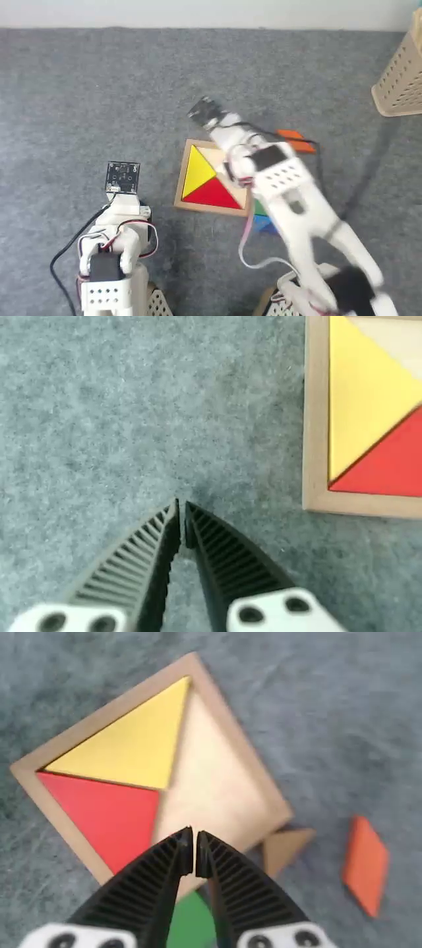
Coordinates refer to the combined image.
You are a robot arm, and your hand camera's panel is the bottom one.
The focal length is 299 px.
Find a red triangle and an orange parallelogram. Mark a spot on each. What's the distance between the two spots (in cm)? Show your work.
Red triangle: pixel (99, 813), depth ≈ 17.5 cm
Orange parallelogram: pixel (364, 864), depth ≈ 20.8 cm
Difference across the image ≈ 17.6 cm
Depth difference = 20.8 - 17.5 = 3.3 cm
Total distance = √(difference across the image² + depth difference²) = √(17.6² + 3.3²) = 17.9 cm
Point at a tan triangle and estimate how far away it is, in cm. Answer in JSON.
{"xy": [285, 845], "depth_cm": 19.7}
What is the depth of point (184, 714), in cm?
18.9
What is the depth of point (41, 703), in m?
0.18
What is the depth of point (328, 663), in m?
0.21
